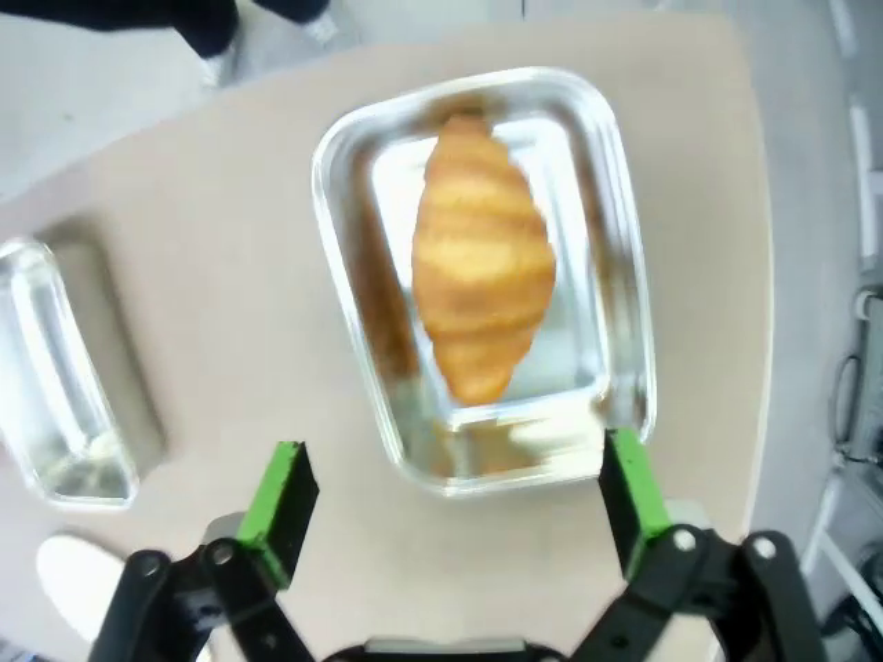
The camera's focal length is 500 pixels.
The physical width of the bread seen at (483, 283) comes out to 6.4 cm.
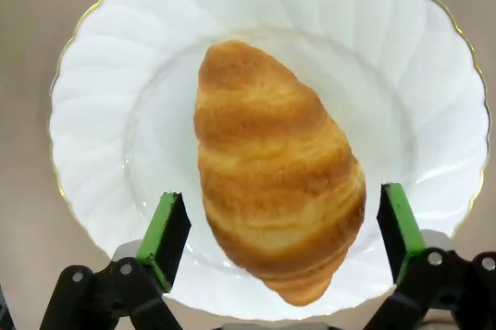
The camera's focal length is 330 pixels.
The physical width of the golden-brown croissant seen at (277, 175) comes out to 6.4 cm.
